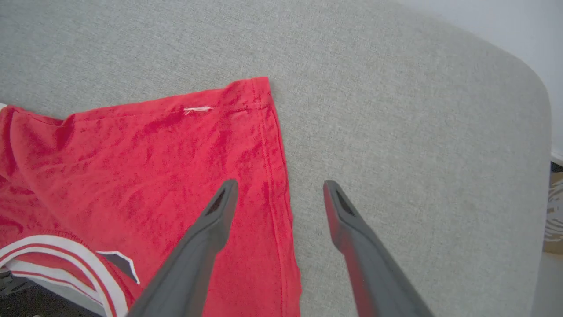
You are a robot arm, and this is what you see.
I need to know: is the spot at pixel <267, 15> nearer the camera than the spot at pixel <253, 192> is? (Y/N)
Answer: N
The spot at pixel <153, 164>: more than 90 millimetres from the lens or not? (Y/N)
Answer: Y
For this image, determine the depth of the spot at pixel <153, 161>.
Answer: Around 214 millimetres.
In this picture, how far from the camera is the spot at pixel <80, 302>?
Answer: I'd say 219 millimetres.
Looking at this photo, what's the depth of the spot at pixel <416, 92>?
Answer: It's roughly 246 millimetres from the lens.
